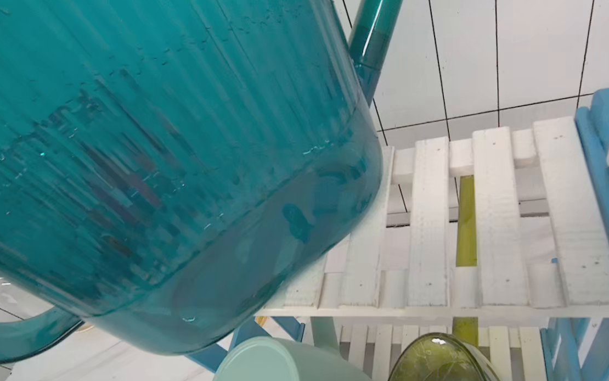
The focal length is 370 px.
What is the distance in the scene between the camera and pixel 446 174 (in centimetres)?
19.8

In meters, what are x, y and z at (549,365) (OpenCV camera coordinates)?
(0.240, 0.159, 0.324)

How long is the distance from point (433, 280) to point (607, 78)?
1.142ft

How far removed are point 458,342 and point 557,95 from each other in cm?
30.1

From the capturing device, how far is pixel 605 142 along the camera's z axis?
6.36 inches

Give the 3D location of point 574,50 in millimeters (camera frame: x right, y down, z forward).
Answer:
(267, -128, 347)

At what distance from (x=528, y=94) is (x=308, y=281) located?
1.139 feet

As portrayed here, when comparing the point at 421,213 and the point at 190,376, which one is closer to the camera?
the point at 421,213

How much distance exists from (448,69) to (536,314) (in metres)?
0.32

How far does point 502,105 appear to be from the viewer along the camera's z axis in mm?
409

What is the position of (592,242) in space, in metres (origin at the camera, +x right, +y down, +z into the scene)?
(0.119, 0.020, 0.138)

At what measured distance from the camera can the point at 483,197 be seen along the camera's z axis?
0.18 m

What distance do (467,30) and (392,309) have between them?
12.21 inches

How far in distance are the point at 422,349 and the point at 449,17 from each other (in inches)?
11.65

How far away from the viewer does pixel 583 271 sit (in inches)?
5.25

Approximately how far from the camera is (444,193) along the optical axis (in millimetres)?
191

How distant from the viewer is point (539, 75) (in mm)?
374

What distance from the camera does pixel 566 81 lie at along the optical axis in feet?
1.21

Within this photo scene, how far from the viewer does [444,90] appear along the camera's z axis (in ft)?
1.37
